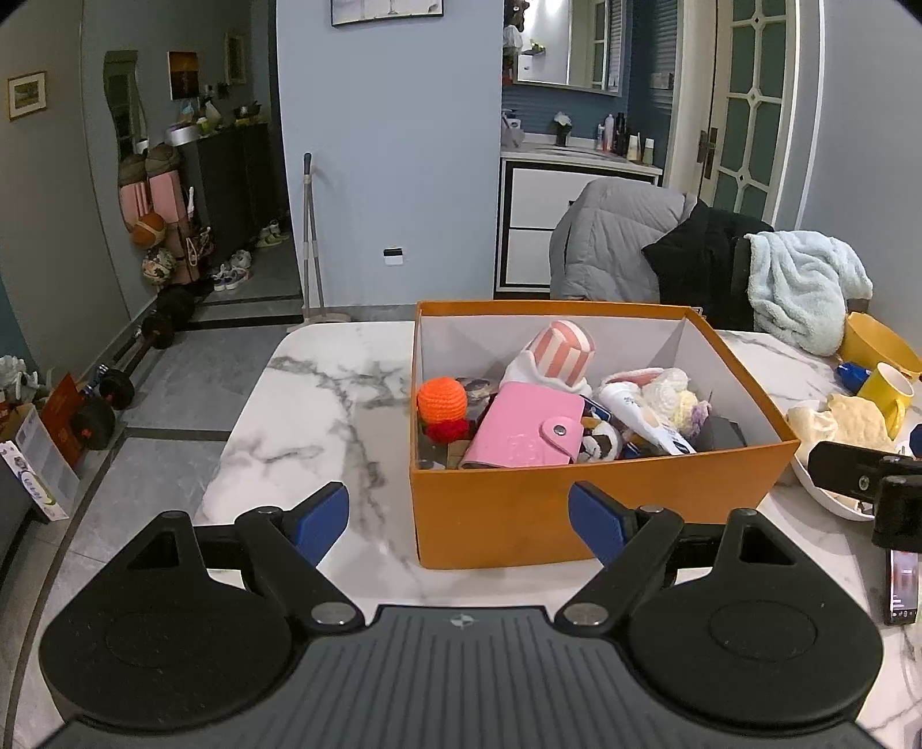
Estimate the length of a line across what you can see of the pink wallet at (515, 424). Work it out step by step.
Actual span ≈ 7.8 cm
Endpoints: (480, 424), (581, 424)
Span in the image = 581 − 480 = 101 px
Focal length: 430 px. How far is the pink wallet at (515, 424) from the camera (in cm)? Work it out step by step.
Depth = focal length × actual span ÷ span in the image = 430 × 7.8 ÷ 101 = 33.2 cm
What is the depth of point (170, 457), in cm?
130.9
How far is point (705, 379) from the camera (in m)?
0.392
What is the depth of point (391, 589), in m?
0.295
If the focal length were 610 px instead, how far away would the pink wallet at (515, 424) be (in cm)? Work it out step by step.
Depth = focal length × actual span ÷ span in the image = 610 × 7.8 ÷ 101 = 47.1 cm
